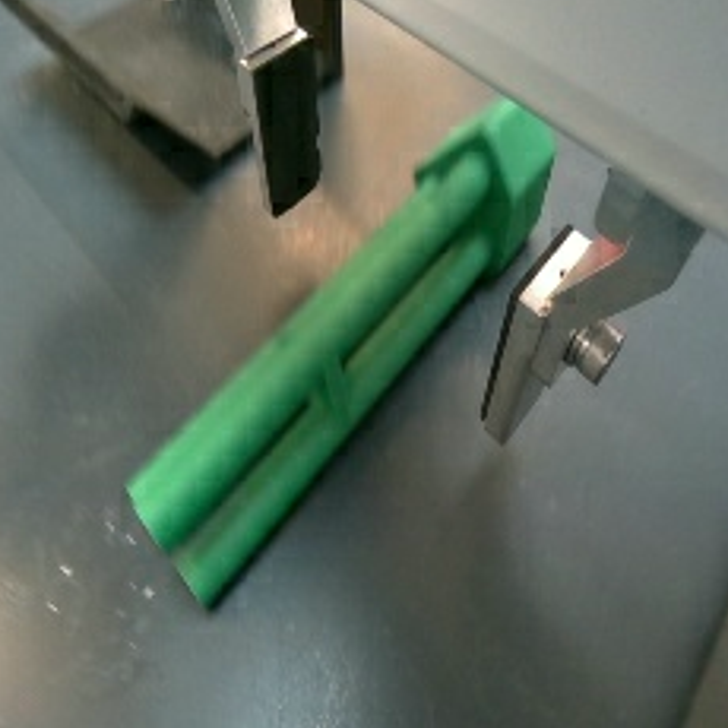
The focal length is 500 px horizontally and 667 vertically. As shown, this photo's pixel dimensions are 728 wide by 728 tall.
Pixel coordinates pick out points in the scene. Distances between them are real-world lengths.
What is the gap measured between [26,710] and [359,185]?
6.57 inches

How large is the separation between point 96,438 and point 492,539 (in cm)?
12.0

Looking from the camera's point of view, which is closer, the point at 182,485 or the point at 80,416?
the point at 182,485

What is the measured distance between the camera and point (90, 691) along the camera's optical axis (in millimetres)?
119

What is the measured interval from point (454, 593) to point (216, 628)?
62mm

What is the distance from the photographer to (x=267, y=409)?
0.393 feet

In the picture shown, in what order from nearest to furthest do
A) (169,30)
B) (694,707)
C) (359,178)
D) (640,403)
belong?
1. (694,707)
2. (640,403)
3. (359,178)
4. (169,30)

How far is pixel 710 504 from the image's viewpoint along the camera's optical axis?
138 millimetres

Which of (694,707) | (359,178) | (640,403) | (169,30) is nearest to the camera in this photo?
(694,707)

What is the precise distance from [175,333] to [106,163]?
0.086 metres

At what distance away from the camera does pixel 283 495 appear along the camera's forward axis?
131 mm

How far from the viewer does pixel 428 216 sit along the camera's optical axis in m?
0.145

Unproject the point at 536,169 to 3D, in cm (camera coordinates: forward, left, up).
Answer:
(16.1, -5.6, 4.8)

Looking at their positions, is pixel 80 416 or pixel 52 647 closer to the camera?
pixel 52 647

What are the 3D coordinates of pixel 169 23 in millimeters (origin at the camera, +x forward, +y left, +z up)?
(252, 99, 130)

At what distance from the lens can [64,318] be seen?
0.569 feet

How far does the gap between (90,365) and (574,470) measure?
156 millimetres

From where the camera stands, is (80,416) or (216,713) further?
(80,416)

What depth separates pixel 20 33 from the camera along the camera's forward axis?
10.44 inches

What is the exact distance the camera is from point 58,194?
20.4 centimetres

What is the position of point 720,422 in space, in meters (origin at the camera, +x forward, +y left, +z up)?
(0.150, -0.110, -0.014)

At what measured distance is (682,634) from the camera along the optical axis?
0.123m

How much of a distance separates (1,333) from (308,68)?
12.6 cm
